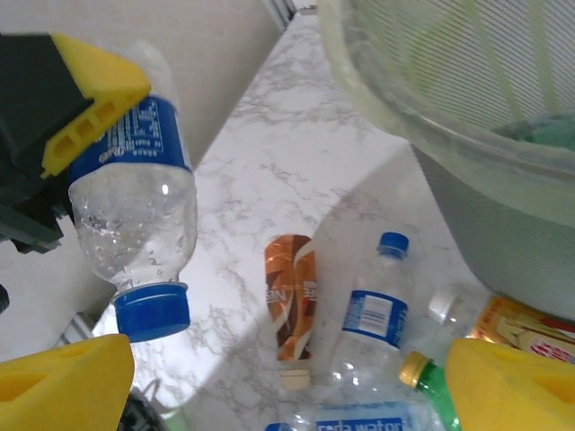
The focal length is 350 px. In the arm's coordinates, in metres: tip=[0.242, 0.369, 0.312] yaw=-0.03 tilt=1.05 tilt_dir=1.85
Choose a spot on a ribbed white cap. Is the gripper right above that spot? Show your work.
Ribbed white cap: at (440, 304)
Spot straight below the gripper: (438, 406)
Error right in the image ≈ 0.020 m
Error up in the image ≈ 0.080 m
Image right, in the arm's axes = (cos(yaw), sin(yaw)) = (cos(-0.03), sin(-0.03)) = (1.000, -0.030)
Image up, in the arm's axes = (-sin(yaw), cos(yaw)) = (0.030, 1.000)
Move = error right × image right + error up × image up = 0.020 × (1.000, -0.030) + 0.080 × (0.030, 1.000) = (0.022, 0.079) m
Target = tip + move = (0.242, 0.369) + (0.022, 0.079) = (0.264, 0.448) m
Distance to move = √(0.022² + 0.079²) = 0.082 m
Lined up (within 0.02 m)? 0.082 ≥ 0.02, so no
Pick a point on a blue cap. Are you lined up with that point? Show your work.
Blue cap: at (153, 312)
Spot straight below the gripper: (438, 406)
Error right in the image ≈ -0.074 m
Error up in the image ≈ 0.025 m
Image right, in the arm's axes = (cos(yaw), sin(yaw)) = (cos(-0.03), sin(-0.03)) = (1.000, -0.030)
Image up, in the arm's axes = (-sin(yaw), cos(yaw)) = (0.030, 1.000)
Move = error right × image right + error up × image up = -0.074 × (1.000, -0.030) + 0.025 × (0.030, 1.000) = (-0.073, 0.027) m
Target = tip + move = (0.242, 0.369) + (-0.073, 0.027) = (0.169, 0.396) m
Distance to move = √((-0.073)² + 0.027²) = 0.078 m
Lined up (within 0.02 m)? 0.078 ≥ 0.02, so no
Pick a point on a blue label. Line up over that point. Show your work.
Blue label: at (375, 314)
Spot straight below the gripper: (438, 406)
Error right in the image ≈ -0.036 m
Error up in the image ≈ 0.075 m
Image right, in the arm's axes = (cos(yaw), sin(yaw)) = (cos(-0.03), sin(-0.03)) = (1.000, -0.030)
Image up, in the arm's axes = (-sin(yaw), cos(yaw)) = (0.030, 1.000)
Move = error right × image right + error up × image up = -0.036 × (1.000, -0.030) + 0.075 × (0.030, 1.000) = (-0.034, 0.076) m
Target = tip + move = (0.242, 0.369) + (-0.034, 0.076) = (0.208, 0.445) m
Distance to move = √((-0.034)² + 0.076²) = 0.083 m
Lined up before the move (within 0.02 m)? 0.083 ≥ 0.02, so no
